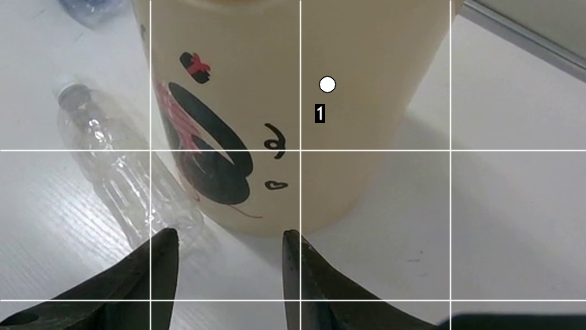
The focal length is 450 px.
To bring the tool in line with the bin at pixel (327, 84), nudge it right.
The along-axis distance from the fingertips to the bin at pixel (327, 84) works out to 89 mm.
